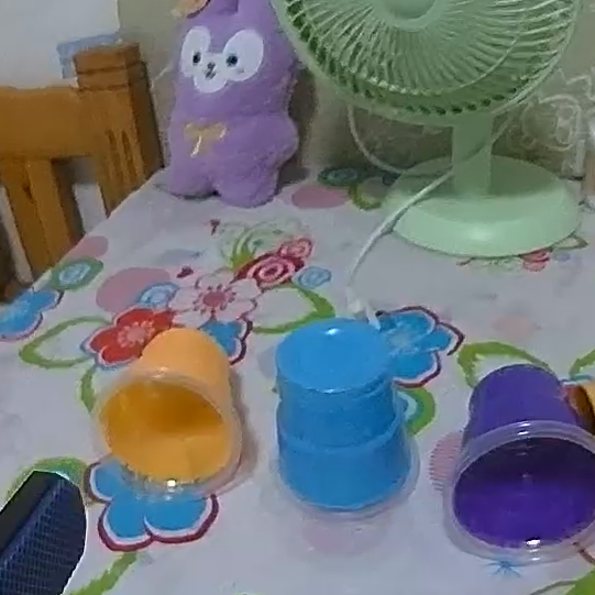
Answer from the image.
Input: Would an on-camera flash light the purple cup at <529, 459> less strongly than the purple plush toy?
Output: No.
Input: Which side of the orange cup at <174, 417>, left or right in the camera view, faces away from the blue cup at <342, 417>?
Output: Left.
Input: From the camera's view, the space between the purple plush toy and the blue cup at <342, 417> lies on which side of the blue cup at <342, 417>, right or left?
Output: Left.
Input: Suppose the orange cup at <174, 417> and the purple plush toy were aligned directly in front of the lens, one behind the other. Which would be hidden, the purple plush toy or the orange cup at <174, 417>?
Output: The purple plush toy.
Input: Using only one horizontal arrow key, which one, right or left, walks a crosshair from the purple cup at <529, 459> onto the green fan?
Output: Left.
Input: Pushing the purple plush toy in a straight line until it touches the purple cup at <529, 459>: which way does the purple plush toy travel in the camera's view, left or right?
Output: Right.
